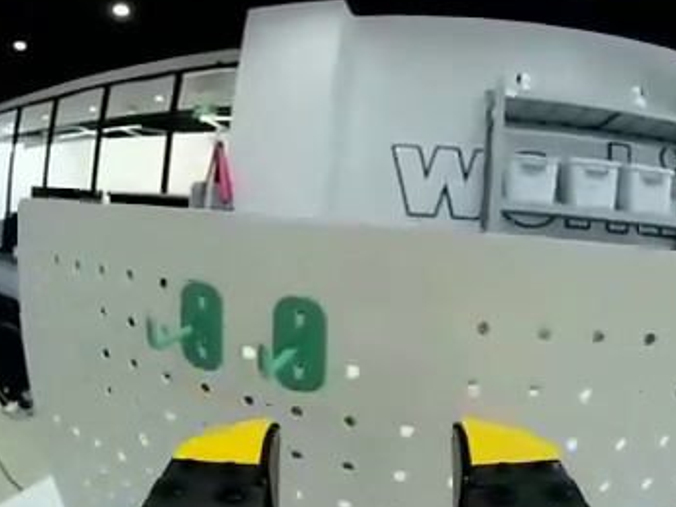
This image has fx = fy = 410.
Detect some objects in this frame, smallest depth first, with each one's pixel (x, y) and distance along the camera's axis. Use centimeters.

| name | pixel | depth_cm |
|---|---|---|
| white storage bin | [642, 189] | 172.5 |
| white storage bin | [587, 183] | 181.7 |
| white storage bin | [529, 177] | 189.4 |

